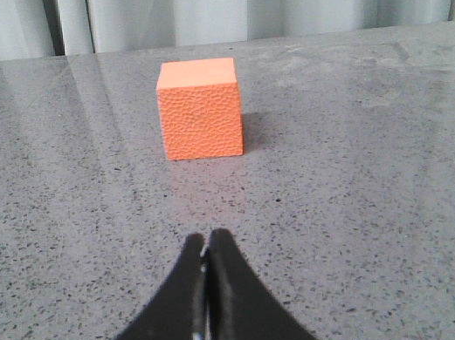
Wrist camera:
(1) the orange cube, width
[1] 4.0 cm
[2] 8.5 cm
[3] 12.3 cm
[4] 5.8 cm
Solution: 4
